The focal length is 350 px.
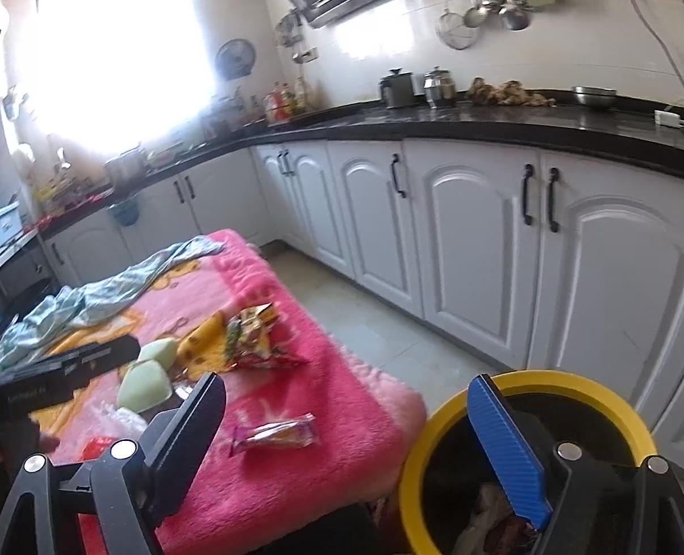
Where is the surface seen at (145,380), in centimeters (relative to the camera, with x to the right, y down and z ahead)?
(-23.9, 12.4, 36.3)

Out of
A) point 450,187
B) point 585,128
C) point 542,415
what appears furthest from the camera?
point 450,187

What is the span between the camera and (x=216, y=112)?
2037mm

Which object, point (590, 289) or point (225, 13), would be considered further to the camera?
point (225, 13)

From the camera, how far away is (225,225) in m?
1.89

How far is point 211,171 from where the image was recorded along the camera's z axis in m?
1.75

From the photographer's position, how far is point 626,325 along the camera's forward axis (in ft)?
1.66

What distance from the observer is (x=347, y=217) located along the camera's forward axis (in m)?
1.29

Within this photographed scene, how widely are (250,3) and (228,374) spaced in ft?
8.85

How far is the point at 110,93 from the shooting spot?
1.64 m

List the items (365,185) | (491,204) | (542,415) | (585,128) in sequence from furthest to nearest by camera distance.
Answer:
(365,185)
(491,204)
(585,128)
(542,415)

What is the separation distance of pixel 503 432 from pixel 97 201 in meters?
1.93

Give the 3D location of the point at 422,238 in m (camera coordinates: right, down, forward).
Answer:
(0.227, -0.112, 0.965)

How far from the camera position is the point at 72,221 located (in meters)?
1.39

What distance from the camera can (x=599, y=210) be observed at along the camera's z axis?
484 millimetres

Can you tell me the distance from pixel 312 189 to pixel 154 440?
141.7 cm

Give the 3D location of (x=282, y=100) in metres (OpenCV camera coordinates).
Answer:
(-0.379, -1.118, 1.979)

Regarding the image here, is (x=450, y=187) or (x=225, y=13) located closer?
(x=450, y=187)

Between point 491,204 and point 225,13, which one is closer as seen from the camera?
point 491,204

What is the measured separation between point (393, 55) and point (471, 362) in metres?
1.37

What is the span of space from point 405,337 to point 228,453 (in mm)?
998

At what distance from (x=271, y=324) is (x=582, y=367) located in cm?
68.5

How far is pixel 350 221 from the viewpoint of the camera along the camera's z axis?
4.189 feet
